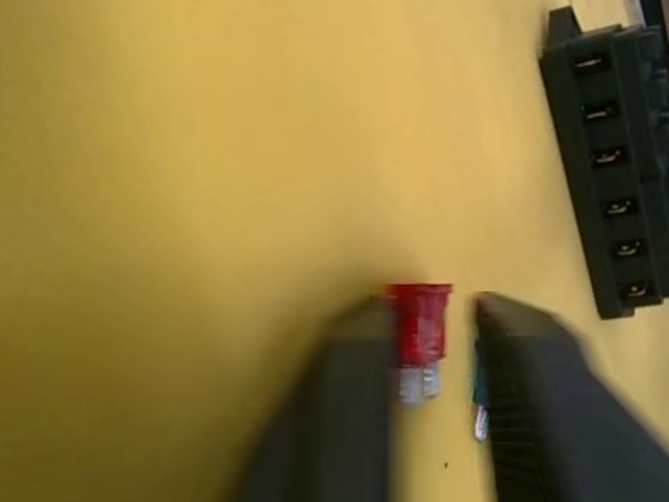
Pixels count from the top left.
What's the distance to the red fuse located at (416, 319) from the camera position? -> 98mm.
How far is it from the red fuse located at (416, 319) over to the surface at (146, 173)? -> Approximately 47mm.
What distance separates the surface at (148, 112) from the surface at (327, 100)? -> The distance is about 33mm.
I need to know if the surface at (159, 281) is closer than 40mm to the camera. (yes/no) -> No
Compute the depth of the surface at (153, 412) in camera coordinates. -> 63mm.
